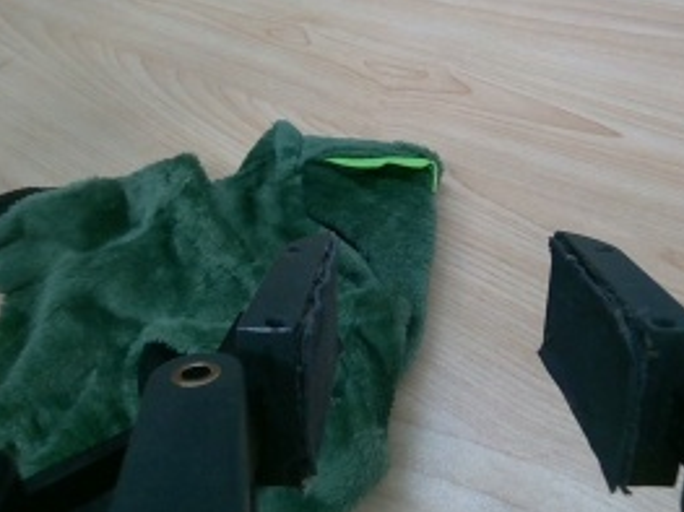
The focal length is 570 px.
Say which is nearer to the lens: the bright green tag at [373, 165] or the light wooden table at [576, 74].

bright green tag

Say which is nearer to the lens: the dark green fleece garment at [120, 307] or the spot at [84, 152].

dark green fleece garment at [120, 307]

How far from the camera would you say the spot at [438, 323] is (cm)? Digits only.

19.8

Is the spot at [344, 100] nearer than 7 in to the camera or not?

nope

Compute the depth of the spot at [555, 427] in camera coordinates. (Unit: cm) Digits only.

16.9

